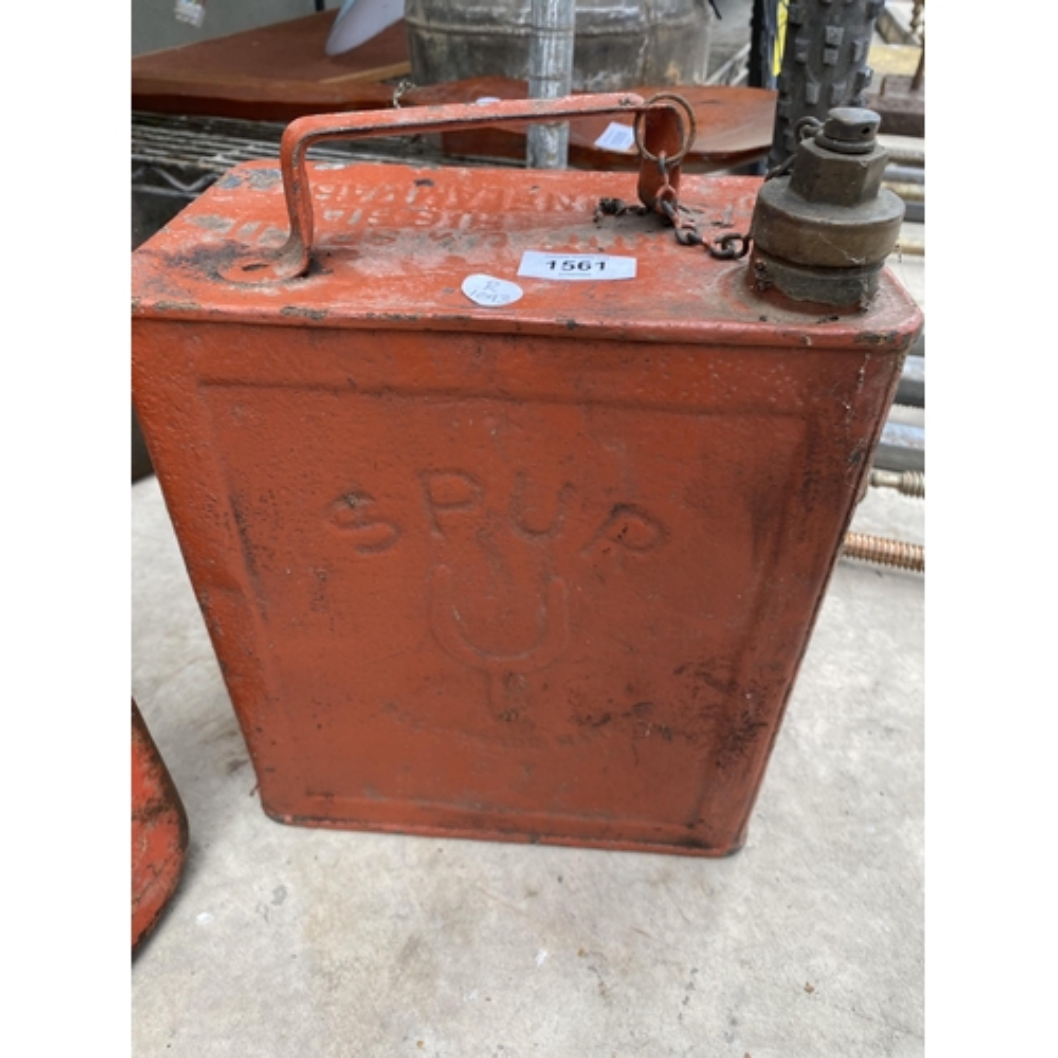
Input: What gripper opening do I need for the metal rod near 883,551? Answer in mm. Digits only.
Output: 13
Input: Do you know how wide the vintage fuel can near 502,481 is? Answer in mm. Digits only.
Output: 258
Input: What's the camera's distance to the metal carry handle near 301,134? Answer in mm. Digits only.
Output: 385
Input: How big is the metal carry handle near 301,134 along its longest side? Answer in mm. Digits only.
Output: 153
